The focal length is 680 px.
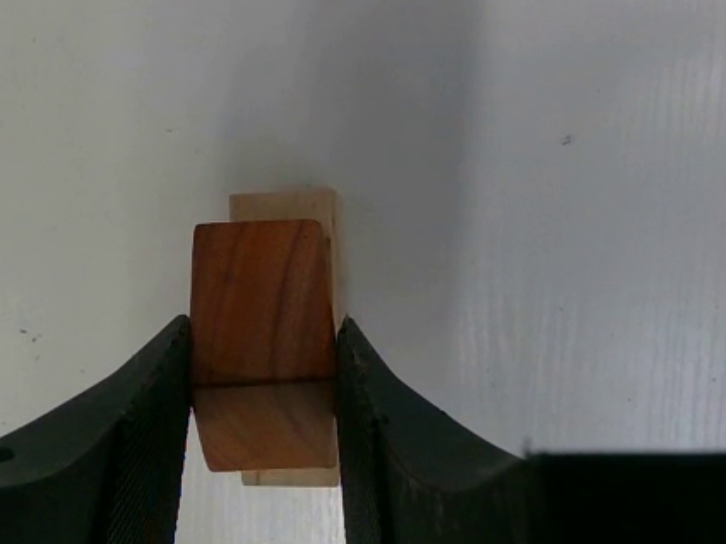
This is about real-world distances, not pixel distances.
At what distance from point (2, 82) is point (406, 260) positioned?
165mm

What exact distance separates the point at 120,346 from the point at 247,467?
11.9cm

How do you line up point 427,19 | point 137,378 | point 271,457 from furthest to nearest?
point 427,19 > point 271,457 > point 137,378

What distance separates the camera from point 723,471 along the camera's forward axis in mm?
36

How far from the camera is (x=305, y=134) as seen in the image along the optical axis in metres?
0.238

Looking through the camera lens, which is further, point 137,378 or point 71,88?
point 71,88

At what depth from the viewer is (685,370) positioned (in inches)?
9.57

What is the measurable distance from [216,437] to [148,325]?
0.116m

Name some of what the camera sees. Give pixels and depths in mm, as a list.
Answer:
- wood block tower (288, 206): 188 mm
- reddish block (259, 298): 144 mm

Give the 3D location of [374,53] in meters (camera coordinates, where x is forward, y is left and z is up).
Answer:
(0.236, -0.004, 0.077)

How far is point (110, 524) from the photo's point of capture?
0.255 feet

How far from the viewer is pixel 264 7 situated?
0.235 metres

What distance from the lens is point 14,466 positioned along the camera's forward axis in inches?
2.67

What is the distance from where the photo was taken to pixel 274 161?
23.9 centimetres

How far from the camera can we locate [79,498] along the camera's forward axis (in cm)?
6.6

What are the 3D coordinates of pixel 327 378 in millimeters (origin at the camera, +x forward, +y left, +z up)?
(138, 7, -22)

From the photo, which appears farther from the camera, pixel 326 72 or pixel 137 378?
pixel 326 72

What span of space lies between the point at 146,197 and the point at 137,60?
0.050 m
